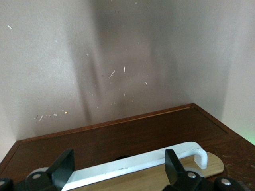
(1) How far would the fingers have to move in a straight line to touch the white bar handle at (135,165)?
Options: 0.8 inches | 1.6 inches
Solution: 0.8 inches
